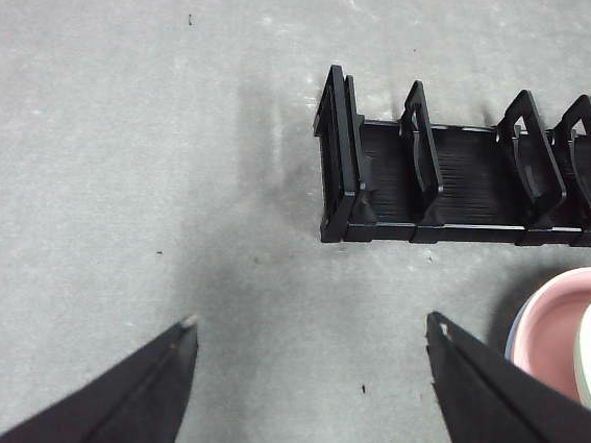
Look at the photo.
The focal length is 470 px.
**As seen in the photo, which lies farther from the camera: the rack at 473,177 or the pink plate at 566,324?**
the rack

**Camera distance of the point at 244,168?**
0.408 m

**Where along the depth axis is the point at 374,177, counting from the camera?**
0.418 m

